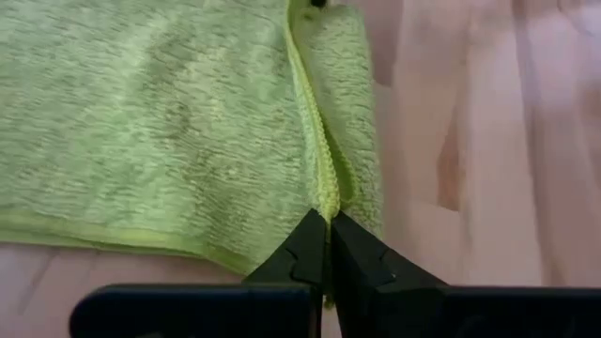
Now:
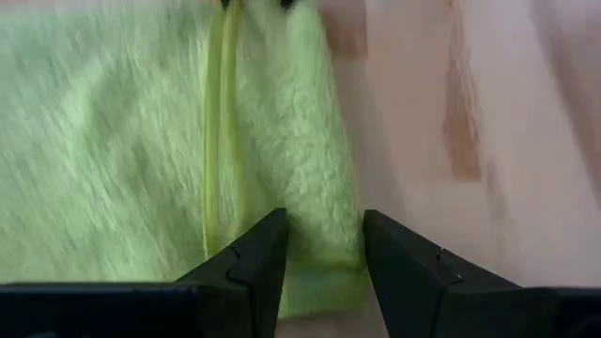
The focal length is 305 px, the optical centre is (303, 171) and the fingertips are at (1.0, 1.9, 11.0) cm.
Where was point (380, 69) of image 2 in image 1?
[400, 98]
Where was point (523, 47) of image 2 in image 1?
[512, 109]
